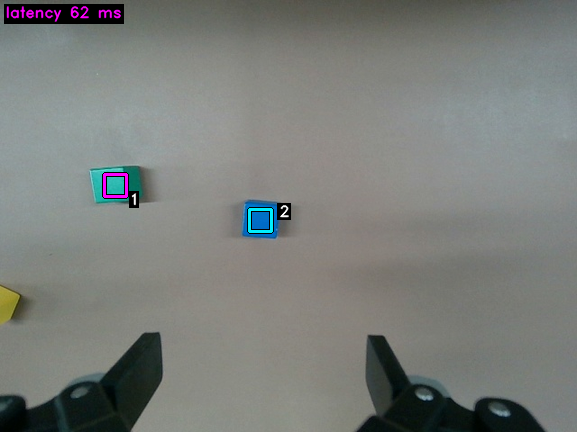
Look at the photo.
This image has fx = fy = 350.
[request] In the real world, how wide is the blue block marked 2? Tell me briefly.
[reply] Looks like 52 mm.
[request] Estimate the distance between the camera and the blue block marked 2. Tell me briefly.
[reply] Approximately 498 mm.
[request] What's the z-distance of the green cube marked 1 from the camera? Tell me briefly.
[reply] 495 mm or so.
